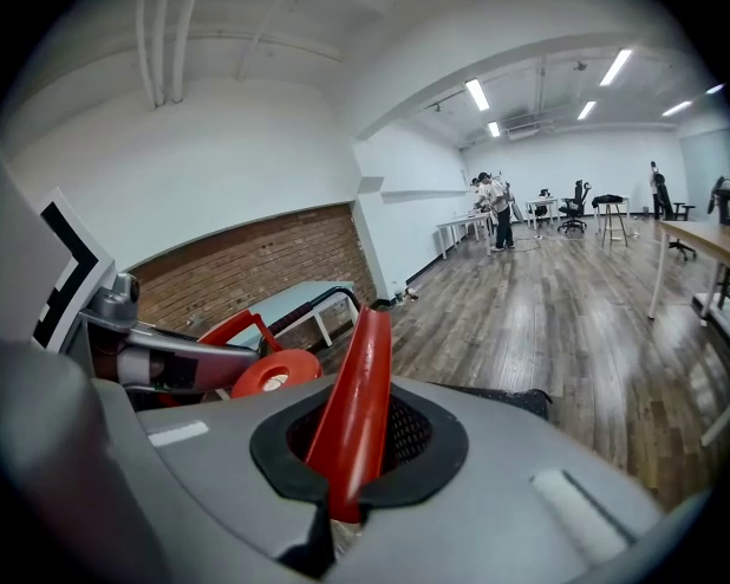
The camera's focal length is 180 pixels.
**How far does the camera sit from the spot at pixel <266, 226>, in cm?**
roughly 140.0 centimeters

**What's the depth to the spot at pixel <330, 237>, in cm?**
roughly 185.9 centimeters

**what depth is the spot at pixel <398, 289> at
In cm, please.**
roughly 217.5 centimeters

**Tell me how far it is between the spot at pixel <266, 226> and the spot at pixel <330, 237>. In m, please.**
roughly 0.679 meters

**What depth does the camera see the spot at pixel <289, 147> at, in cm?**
roughly 133.0 centimeters

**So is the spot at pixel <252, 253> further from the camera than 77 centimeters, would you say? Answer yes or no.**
yes

